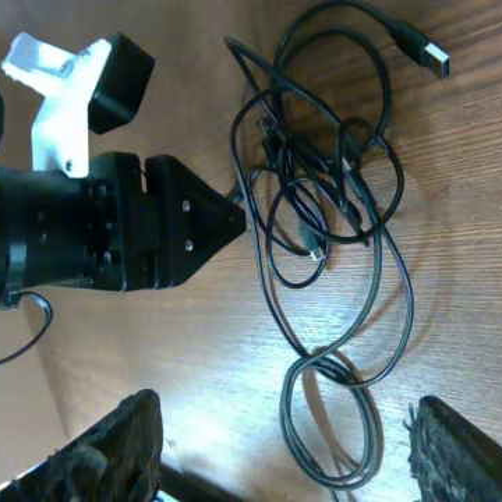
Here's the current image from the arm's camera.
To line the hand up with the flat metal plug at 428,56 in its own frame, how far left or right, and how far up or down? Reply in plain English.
In the end effector's frame, pointing the fingers straight at the flat metal plug at 428,56 calls for a shift of 6.2 centimeters to the right and 6.6 centimeters up.
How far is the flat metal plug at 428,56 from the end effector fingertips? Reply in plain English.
Straight-line range from the fingertips to the flat metal plug at 428,56: 17.8 centimeters.
